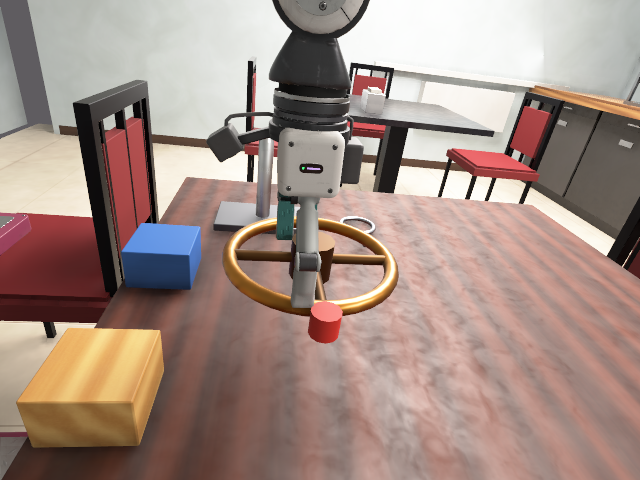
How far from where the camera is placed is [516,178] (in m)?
2.522

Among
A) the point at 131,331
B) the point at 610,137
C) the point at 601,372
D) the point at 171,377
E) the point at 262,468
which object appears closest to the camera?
the point at 262,468

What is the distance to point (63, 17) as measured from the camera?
3.201 m

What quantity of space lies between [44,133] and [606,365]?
14.619 ft

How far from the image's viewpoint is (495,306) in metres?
0.618

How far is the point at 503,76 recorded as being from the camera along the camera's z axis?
12.410ft

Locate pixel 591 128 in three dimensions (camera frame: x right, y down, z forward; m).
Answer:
(2.344, -0.962, 3.302)

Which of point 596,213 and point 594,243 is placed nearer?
point 594,243

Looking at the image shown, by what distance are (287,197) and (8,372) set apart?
56.31 inches

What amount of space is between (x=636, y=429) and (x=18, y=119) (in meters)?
4.787

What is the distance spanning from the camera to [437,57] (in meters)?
3.638

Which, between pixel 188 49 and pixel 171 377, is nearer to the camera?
pixel 171 377

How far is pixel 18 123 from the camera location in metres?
3.673

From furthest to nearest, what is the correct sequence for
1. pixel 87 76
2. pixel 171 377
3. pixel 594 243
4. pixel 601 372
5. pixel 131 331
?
pixel 87 76
pixel 594 243
pixel 601 372
pixel 171 377
pixel 131 331

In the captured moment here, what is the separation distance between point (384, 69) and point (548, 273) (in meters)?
2.954

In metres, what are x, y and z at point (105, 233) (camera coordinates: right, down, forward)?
(-0.483, -0.015, 0.861)

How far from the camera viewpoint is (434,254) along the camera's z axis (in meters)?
0.751

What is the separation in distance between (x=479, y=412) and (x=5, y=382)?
1.500m

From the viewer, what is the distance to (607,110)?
2.947 m

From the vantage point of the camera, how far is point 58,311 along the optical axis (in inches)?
35.49

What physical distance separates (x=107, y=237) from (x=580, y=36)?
4536 mm

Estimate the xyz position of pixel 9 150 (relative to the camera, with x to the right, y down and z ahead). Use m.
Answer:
(-2.526, -0.728, 3.112)

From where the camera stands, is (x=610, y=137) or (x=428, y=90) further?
(x=428, y=90)
